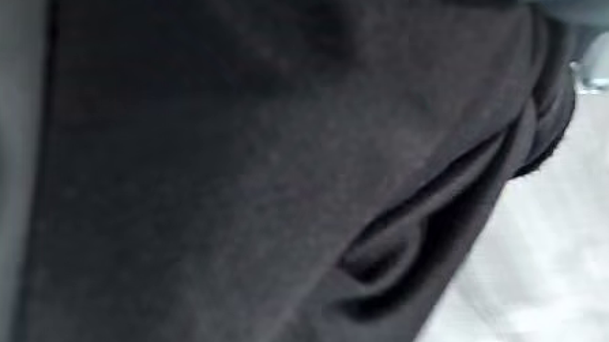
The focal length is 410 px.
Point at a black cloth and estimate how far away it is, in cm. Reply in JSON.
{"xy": [281, 158], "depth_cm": 5.7}
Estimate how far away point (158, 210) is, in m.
0.055
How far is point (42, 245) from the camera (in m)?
0.055
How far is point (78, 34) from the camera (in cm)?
5.8
